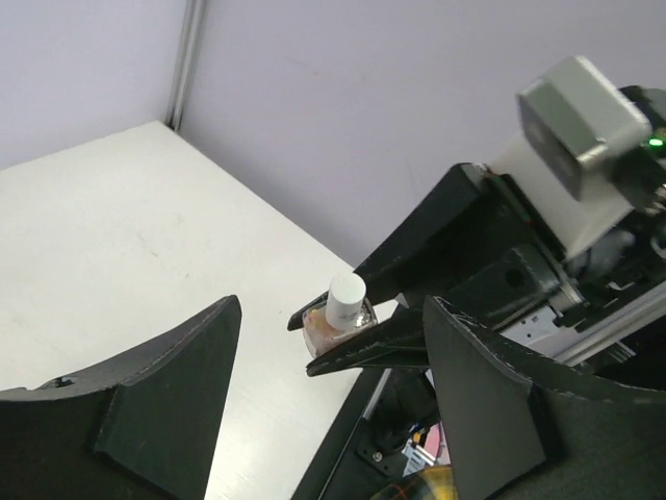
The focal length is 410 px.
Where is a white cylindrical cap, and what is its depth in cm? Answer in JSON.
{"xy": [346, 292], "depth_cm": 18.8}
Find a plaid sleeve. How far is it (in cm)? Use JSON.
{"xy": [431, 483], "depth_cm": 58.0}
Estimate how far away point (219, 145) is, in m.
0.963
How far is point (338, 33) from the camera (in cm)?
72.4
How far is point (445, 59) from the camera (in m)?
0.672
